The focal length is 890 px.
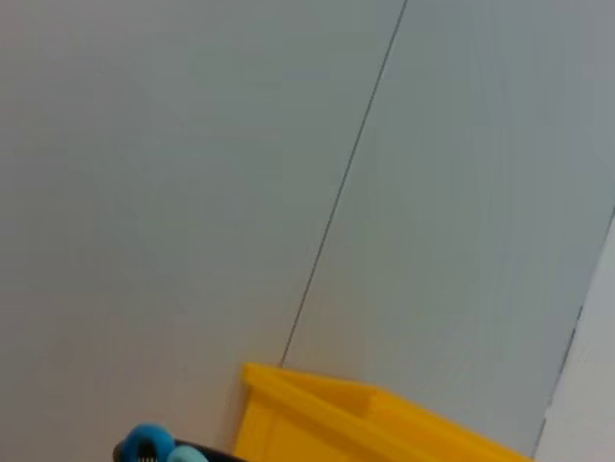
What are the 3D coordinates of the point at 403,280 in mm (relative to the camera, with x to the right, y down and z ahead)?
(70, 36, 657)

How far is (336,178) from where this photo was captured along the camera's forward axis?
576 millimetres

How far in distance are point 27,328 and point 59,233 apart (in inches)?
1.93

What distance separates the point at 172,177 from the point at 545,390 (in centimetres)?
52.2

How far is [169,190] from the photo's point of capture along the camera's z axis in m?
0.480

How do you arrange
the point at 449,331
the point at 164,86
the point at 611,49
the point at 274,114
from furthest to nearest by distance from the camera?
the point at 611,49 → the point at 449,331 → the point at 274,114 → the point at 164,86

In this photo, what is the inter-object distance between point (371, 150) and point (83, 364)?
0.240 m

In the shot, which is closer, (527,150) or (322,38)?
(322,38)

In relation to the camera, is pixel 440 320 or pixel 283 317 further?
pixel 440 320

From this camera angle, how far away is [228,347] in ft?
1.772

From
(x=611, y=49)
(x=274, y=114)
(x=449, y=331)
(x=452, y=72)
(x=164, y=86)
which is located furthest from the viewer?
(x=611, y=49)

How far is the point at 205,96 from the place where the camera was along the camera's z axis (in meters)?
0.482

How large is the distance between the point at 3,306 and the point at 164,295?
96 millimetres

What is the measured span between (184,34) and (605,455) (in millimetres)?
598

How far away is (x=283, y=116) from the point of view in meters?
0.529

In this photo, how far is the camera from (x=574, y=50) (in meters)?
0.760

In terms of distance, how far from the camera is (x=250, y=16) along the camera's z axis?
0.493m

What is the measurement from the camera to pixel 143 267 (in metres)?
0.478

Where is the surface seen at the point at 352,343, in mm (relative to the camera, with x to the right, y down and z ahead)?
(31, 79, 629)

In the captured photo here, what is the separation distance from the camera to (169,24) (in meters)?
0.455

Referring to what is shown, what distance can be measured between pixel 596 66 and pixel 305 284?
0.378 meters

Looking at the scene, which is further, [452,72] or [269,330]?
[452,72]

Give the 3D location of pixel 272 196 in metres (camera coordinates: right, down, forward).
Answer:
(-0.021, -0.021, 0.538)
